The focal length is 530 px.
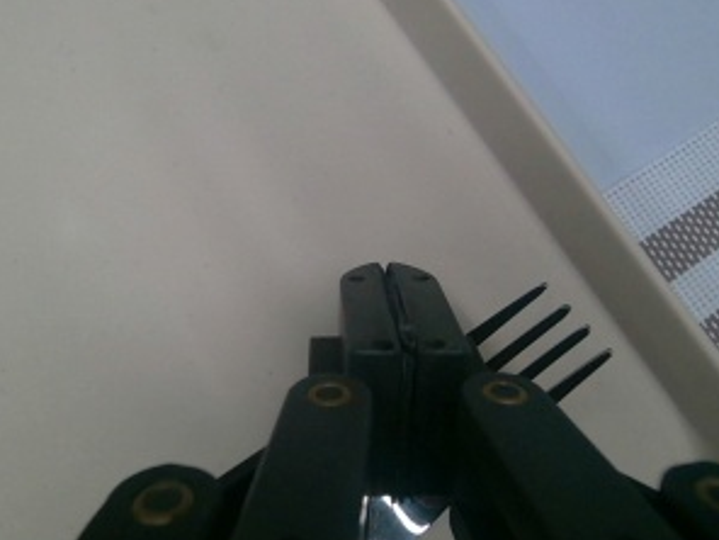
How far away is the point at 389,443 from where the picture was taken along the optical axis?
75 mm

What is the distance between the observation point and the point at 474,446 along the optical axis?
0.07 metres

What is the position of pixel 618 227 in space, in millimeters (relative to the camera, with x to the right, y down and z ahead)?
(54, -9, 113)

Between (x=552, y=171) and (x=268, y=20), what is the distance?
0.08 metres

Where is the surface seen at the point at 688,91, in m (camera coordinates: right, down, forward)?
(0.086, -0.047, 0.141)

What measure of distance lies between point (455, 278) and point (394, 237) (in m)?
0.02

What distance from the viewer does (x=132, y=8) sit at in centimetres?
12.6

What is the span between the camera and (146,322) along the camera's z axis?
0.11m

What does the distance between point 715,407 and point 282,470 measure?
0.10 metres

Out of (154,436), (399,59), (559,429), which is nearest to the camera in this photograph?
(559,429)

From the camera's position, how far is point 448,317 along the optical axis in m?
0.08

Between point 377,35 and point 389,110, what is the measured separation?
0.067 feet

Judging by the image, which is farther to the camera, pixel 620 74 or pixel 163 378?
pixel 620 74

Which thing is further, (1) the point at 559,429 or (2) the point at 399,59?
(2) the point at 399,59

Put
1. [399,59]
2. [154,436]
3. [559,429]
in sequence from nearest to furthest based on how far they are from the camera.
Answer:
[559,429]
[154,436]
[399,59]

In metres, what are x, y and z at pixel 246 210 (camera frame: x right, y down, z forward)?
(-0.025, -0.013, 0.118)

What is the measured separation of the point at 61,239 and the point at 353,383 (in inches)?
3.10

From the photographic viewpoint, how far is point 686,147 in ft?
0.45

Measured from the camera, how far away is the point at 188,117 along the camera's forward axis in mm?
121

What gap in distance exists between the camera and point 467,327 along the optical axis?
117mm

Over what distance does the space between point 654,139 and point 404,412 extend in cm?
10.6

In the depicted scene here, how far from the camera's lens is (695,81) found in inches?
5.59

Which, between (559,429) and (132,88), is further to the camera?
(132,88)
